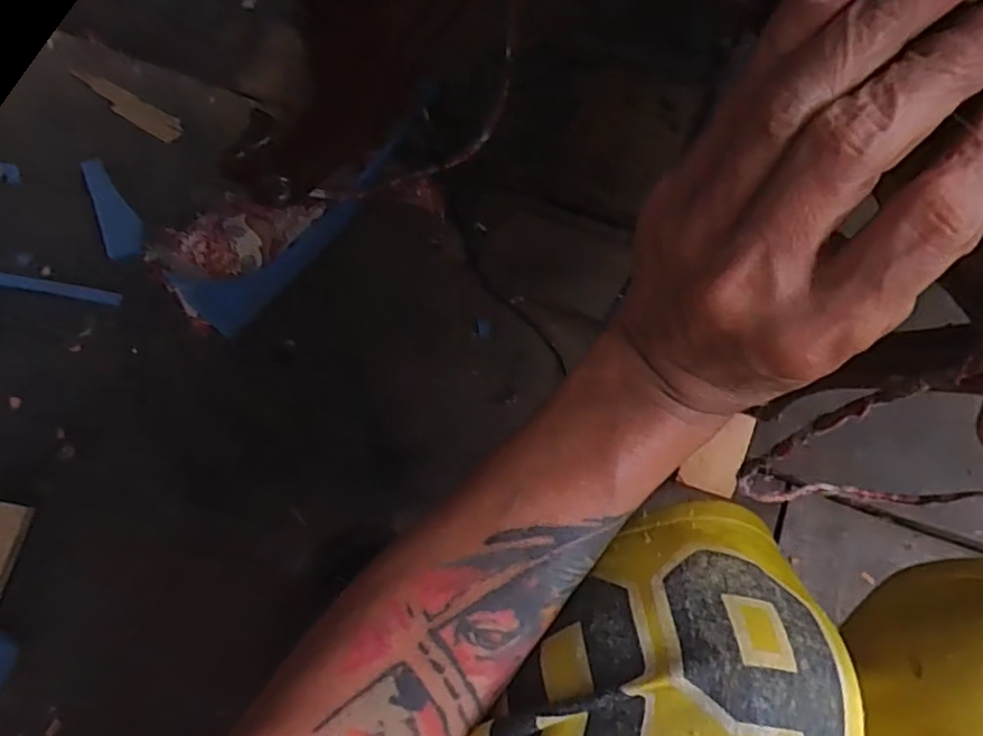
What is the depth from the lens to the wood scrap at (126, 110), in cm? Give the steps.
Edge pixels: (70, 72), (181, 135)
Actual size across the view ≈ 15.4 cm
Apparent size = √((181 − 70)² + (135 − 72)²) = 128 px
Focal length ≈ 640 px
Depth = focal length × actual size / apparent size = 640 × 15.4 / 128 = 77.0 cm
